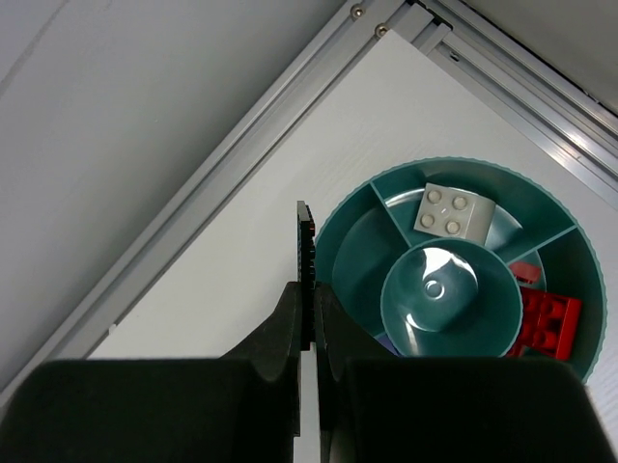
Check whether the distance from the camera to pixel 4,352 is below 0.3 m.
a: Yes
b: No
b
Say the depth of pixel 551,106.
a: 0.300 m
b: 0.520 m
a
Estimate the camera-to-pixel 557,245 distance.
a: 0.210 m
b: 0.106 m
a
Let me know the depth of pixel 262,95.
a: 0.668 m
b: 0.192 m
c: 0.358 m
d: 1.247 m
c
